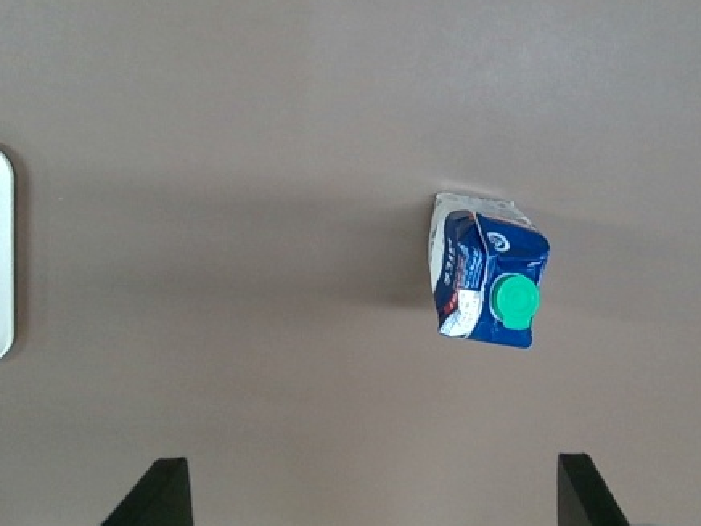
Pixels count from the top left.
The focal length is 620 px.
measured depth of point column 660, row 184: 0.563 meters.
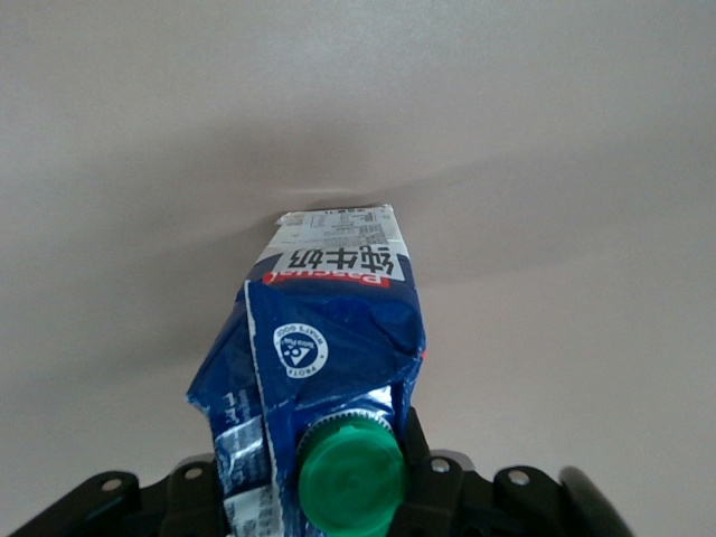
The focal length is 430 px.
measured depth of point column 148, row 163: 0.286 meters.
